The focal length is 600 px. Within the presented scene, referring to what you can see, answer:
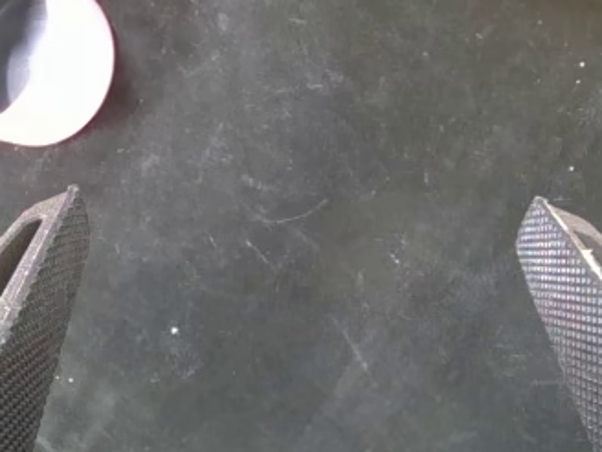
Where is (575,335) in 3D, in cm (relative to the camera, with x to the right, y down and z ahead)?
(4.8, 1.9, 10.7)

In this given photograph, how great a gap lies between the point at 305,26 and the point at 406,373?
0.510 ft

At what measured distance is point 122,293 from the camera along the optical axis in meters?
0.281

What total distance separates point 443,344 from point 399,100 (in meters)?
0.103

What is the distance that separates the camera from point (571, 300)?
10.9 centimetres

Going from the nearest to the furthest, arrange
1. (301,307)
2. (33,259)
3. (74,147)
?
(33,259), (301,307), (74,147)

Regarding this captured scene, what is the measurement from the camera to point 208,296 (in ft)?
0.893

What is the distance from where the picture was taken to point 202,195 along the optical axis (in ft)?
0.895

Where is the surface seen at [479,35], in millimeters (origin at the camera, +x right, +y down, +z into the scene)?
(72, -77, 248)

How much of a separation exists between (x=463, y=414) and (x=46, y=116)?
0.710 feet

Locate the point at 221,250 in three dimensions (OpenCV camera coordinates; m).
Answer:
(-0.037, 0.011, 0.271)

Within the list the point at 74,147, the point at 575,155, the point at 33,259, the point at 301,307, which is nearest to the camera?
the point at 33,259

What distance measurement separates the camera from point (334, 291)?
10.24 inches

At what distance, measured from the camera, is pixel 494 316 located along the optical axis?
0.811 feet

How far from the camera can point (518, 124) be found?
24.5cm

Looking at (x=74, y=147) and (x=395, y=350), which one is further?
(x=74, y=147)

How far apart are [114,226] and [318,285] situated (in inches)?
4.03

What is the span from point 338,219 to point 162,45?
0.116m

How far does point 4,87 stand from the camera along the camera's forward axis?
0.294 m

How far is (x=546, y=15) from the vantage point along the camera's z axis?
9.58 inches

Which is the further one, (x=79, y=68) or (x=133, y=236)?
(x=133, y=236)

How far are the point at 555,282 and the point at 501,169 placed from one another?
0.456 ft

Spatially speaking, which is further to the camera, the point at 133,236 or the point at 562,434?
the point at 133,236
